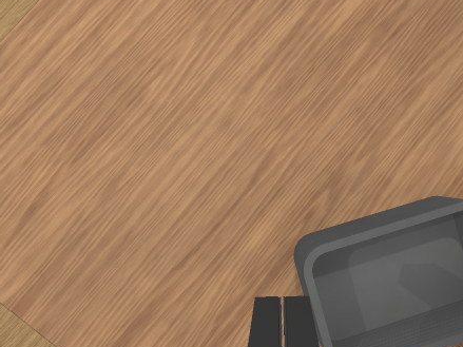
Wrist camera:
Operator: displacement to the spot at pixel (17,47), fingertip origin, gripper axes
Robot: 19.9 centimetres to the left, then 10.1 centimetres up, then 16.5 centimetres forward
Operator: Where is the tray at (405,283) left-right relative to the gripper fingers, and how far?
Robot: 10.2 centimetres to the right
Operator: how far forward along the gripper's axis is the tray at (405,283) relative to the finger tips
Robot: 12.7 centimetres
